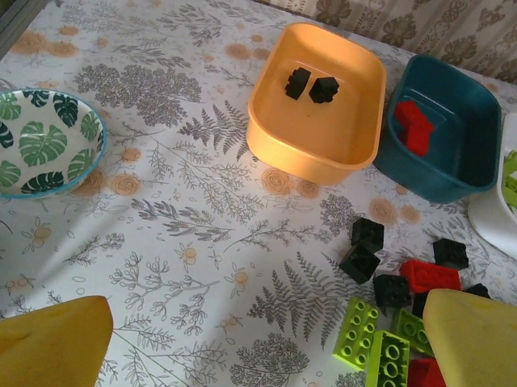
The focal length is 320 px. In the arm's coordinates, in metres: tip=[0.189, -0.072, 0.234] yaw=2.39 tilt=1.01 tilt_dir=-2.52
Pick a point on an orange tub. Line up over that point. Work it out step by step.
Orange tub: pixel (299, 157)
Going straight down, the gripper lands at: (195, 355)
Offset right in the picture ≈ 0.091 m
Offset up in the picture ≈ 0.194 m
Picture right, in the arm's axes = (cos(yaw), sin(yaw)) = (cos(2.39), sin(2.39)) = (-0.731, 0.683)
Picture up, in the arm's axes = (-sin(yaw), cos(yaw)) = (-0.683, -0.731)
Move = offset right × picture right + offset up × picture up = 0.091 × (-0.731, 0.683) + 0.194 × (-0.683, -0.731) = (-0.199, -0.080) m
Target = tip + move = (0.189, -0.072) + (-0.199, -0.080) = (-0.010, -0.152) m
Length of the move = √((-0.199)² + (-0.080)²) = 0.214 m
Lined up to begin with (within 0.02 m)? 0.214 ≥ 0.02, so no
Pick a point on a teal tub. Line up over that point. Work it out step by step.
Teal tub: pixel (420, 181)
Going straight down, the gripper lands at: (195, 355)
Offset right in the picture ≈ 0.269 m
Offset up in the picture ≈ 0.202 m
Picture right, in the arm's axes = (cos(yaw), sin(yaw)) = (cos(2.39), sin(2.39)) = (-0.731, 0.683)
Picture up, in the arm's axes = (-sin(yaw), cos(yaw)) = (-0.683, -0.731)
Move = offset right × picture right + offset up × picture up = 0.269 × (-0.731, 0.683) + 0.202 × (-0.683, -0.731) = (-0.335, 0.036) m
Target = tip + move = (0.189, -0.072) + (-0.335, 0.036) = (-0.146, -0.036) m
Length of the move = √((-0.335)² + 0.036²) = 0.337 m
Lined up to begin with (within 0.02 m)? 0.337 ≥ 0.02, so no
